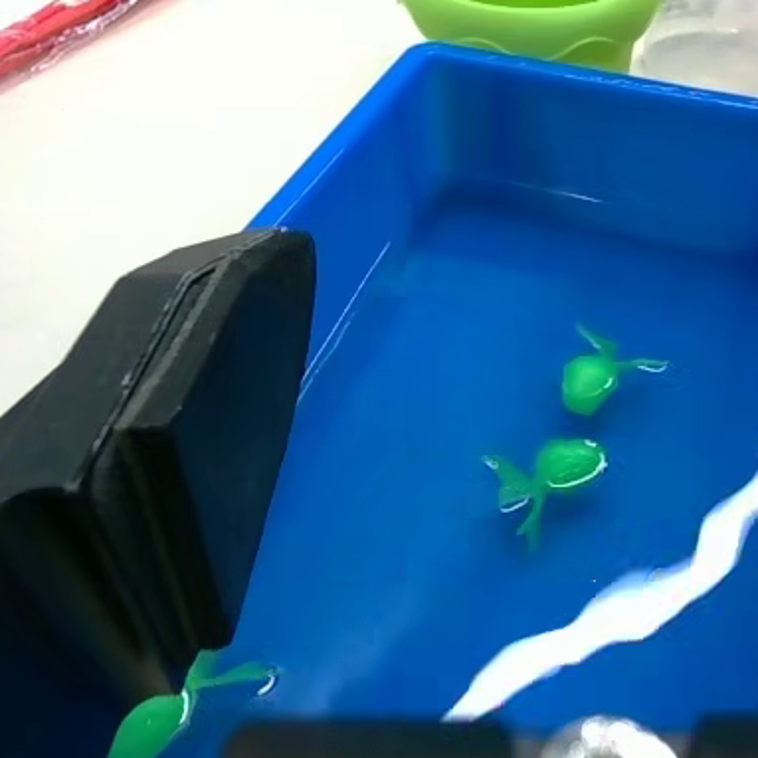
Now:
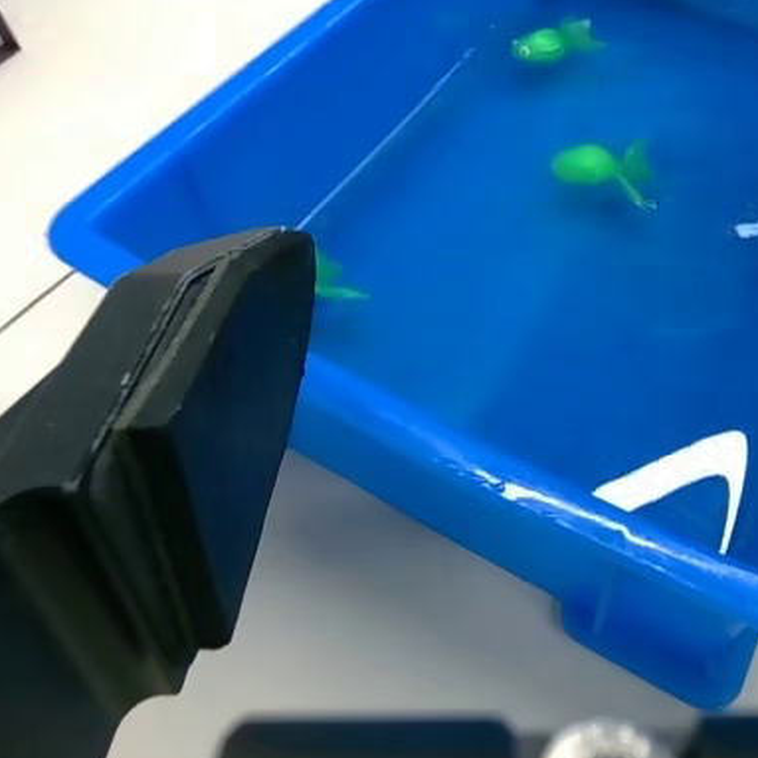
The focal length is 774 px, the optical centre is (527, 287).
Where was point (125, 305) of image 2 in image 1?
on the gripper
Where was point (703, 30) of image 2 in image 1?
[588, 245]
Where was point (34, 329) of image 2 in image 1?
out of view
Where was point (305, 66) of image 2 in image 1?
hidden
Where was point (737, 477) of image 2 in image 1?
out of view
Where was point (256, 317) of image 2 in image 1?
on the gripper
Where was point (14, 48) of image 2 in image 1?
out of view
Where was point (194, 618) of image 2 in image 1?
on the gripper
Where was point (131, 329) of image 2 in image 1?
on the gripper
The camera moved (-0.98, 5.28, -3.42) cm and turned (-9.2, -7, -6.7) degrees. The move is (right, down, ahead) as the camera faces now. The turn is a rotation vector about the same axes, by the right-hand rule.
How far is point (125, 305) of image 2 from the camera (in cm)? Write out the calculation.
In image 1: it moves with the camera, so can't triangulate
Estimated depth ≈ 6.8 cm
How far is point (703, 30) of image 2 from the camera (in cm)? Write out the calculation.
In image 1: (588, 245)
Lens distortion: small
With the camera's turn undone = (588, 245) rotated by (9.2, 7, 6.7) degrees = (699, 130)
Parallax in y = 130 - 30 = 100 px
Pixels from centre = 130 - 287 = -157 px
Depth = (focal length × move down - pixels from centre × move ahead) / parallax = (774 × 5.28 - (-157) × (-3.42)) / 100 = (4086.72 - 536.94) / 100 = 3549.78 / 100 = 35.5 cm
